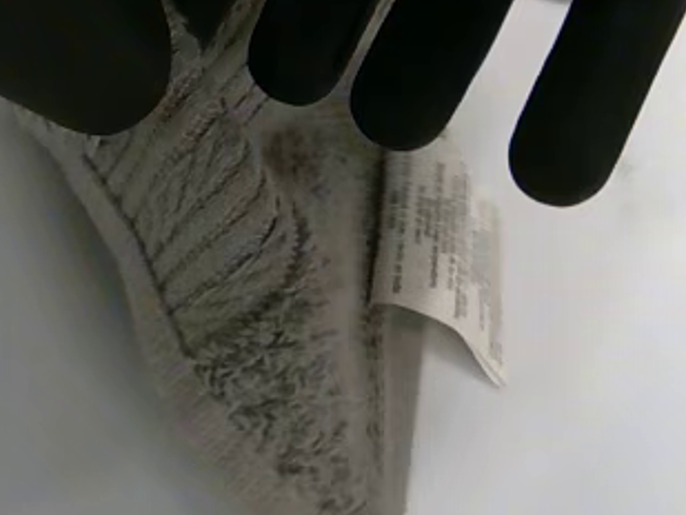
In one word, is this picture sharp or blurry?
Blurry
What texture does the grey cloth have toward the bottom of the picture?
Fuzzy, looped pile
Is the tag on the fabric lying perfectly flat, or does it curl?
It curls at its lower end rather than lying perfectly flat.
Say which is more distant from the camera: the care label at pixel column 440, row 274 or pixel column 447, row 96.
The care label at pixel column 440, row 274.
need distance the care label at pixel column 440, row 274 to pixel column 438, row 453
37 millimeters.
Say the depth of pixel column 438, row 453.
180 millimeters.
